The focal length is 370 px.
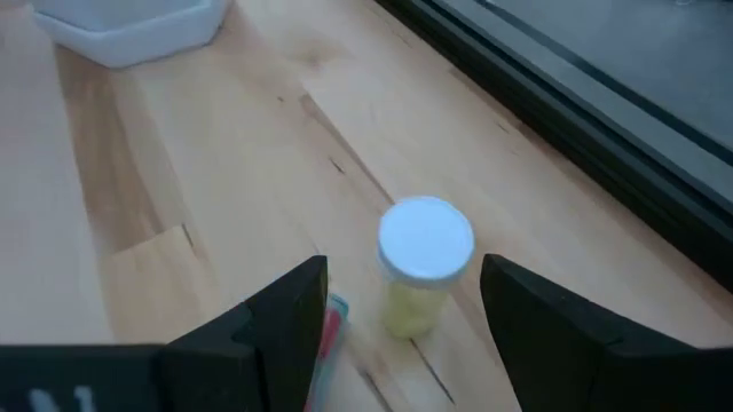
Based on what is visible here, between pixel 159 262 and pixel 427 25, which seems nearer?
pixel 159 262

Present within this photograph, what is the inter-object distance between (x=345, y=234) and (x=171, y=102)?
0.146 meters

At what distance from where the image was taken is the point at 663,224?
6.68 inches

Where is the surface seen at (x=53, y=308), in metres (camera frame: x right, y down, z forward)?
(-0.132, 0.042, 0.152)

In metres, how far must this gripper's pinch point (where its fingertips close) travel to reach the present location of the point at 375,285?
0.051

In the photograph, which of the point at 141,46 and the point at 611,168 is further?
the point at 141,46

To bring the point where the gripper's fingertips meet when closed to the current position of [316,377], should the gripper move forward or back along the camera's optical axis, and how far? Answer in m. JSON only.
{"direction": "forward", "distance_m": 0.024}

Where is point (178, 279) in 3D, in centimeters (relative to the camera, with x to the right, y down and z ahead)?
(-8.3, 3.1, 15.9)

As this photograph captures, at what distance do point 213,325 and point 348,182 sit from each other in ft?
0.424

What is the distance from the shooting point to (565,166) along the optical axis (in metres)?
0.194

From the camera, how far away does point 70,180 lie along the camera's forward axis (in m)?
0.191

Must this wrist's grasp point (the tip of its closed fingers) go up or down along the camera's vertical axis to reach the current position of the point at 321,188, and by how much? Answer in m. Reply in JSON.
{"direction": "up", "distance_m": 0.029}

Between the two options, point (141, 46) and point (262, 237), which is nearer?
point (262, 237)

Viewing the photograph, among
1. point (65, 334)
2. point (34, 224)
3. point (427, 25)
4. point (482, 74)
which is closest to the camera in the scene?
point (65, 334)

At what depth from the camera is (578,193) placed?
0.183m

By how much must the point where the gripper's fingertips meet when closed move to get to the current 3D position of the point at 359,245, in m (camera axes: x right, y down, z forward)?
(-0.015, -0.002, 0.059)

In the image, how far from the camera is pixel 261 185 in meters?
0.188

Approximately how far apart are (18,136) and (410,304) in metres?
0.246

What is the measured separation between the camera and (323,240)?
0.556ft

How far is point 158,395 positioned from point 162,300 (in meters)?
0.136

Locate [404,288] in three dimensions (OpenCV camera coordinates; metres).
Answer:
(0.010, 0.023, 0.103)

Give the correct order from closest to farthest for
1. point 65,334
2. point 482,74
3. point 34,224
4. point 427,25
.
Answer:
point 65,334, point 34,224, point 482,74, point 427,25

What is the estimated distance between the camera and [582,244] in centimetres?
16.7

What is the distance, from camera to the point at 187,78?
23.9cm

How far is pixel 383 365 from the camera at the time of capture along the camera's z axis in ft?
0.455

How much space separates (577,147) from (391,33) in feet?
0.496

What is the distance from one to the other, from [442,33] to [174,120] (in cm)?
18.2
